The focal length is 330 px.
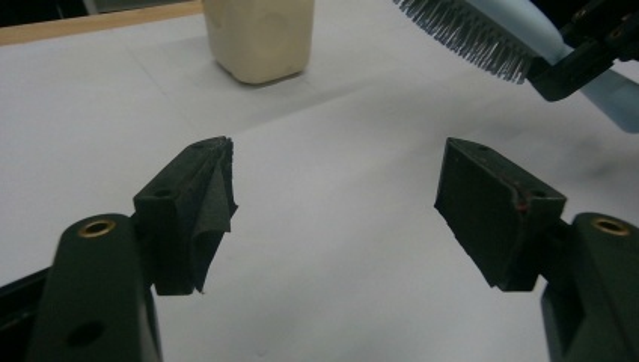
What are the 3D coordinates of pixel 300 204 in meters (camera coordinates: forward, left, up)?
(0.217, 0.013, -0.015)

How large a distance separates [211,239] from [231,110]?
0.684 feet

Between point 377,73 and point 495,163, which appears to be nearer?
point 495,163

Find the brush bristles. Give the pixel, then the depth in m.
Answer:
(472,35), 0.210 m

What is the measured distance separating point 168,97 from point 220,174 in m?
0.226

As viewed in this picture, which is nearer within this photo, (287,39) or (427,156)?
(427,156)

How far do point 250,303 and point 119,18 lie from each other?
0.437 m

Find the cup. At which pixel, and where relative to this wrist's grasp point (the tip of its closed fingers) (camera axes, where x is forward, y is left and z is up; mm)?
(259, 38), offset (161, 54, 113)

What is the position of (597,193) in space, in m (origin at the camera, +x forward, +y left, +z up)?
(0.252, -0.216, -0.010)

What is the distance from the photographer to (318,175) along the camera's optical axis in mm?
237

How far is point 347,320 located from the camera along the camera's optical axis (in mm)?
168

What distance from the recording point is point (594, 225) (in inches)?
2.75

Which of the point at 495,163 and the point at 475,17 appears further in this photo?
the point at 475,17

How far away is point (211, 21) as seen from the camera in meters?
0.288

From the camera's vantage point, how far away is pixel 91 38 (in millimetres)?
345

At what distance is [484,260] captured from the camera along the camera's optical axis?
0.087m

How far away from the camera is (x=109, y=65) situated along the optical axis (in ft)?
1.021

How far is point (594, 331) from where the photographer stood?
5.5cm

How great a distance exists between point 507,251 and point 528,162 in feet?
0.761
